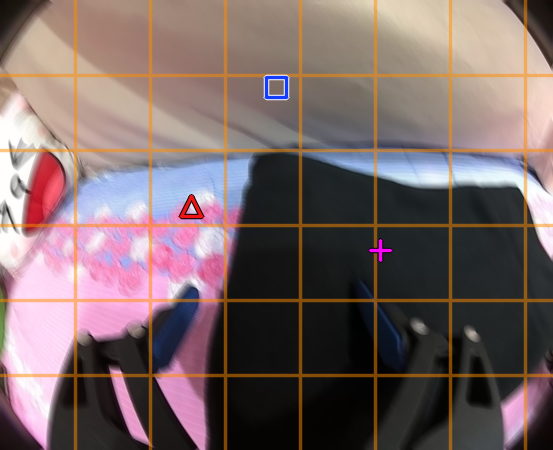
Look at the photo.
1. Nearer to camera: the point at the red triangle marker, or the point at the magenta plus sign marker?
point at the magenta plus sign marker
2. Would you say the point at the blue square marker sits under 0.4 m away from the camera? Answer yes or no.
Yes.
